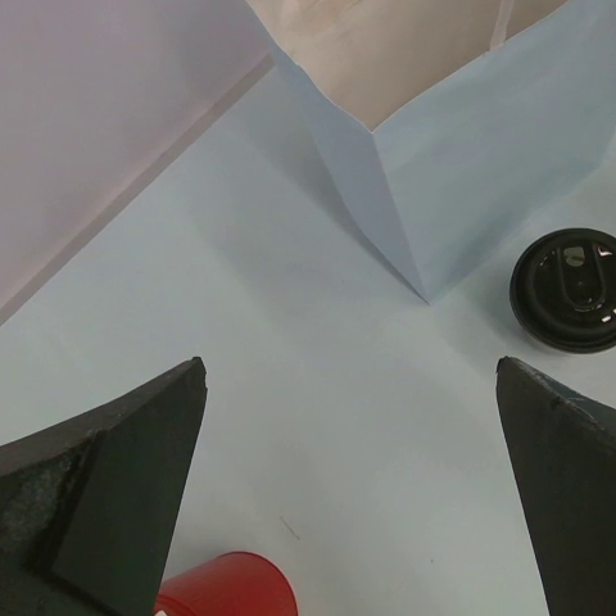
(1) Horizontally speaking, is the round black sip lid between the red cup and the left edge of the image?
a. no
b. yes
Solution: a
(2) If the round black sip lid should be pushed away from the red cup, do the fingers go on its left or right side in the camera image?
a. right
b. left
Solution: b
